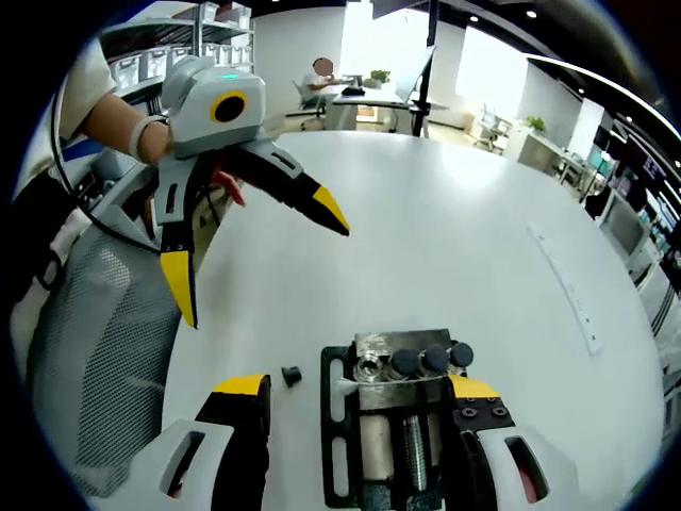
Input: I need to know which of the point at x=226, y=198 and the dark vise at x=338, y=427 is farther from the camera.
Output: I'd go with the point at x=226, y=198.
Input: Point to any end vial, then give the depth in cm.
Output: x=369, y=368, 15.2 cm
